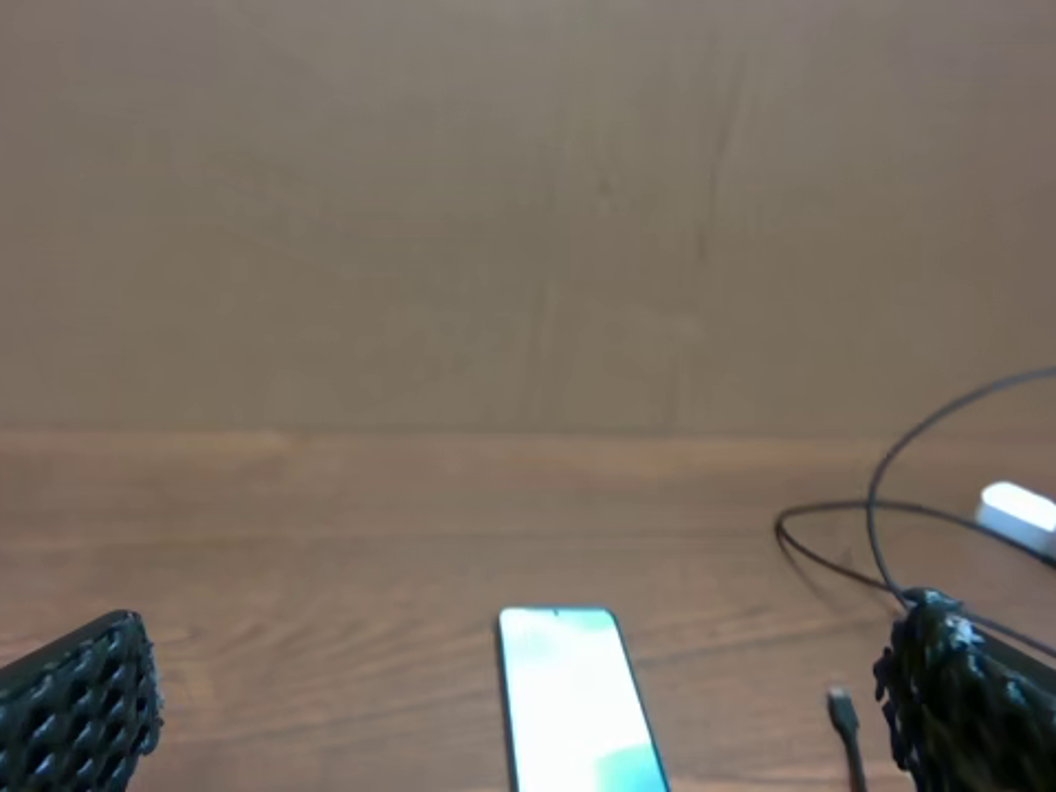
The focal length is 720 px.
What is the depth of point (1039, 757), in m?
0.07
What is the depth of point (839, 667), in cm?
43.6
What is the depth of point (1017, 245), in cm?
69.9
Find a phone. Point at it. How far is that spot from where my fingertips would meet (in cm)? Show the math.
Where the fingertips would meet: pixel (494, 651), depth ~ 9.5 cm
Phone: pixel (579, 729), depth ~ 37.0 cm
Forward = object depth - fingertip depth = 37.0 - 9.5 = 27.5 cm
Right of the fingertips ~ 4.1 cm
Down from the fingertips ~ 13.8 cm
Straight-line distance = sqrt(forward**2 + right**2 + down**2) = sqrt(27.5**2 + 4.1**2 + 13.8**2) = 31.0 cm
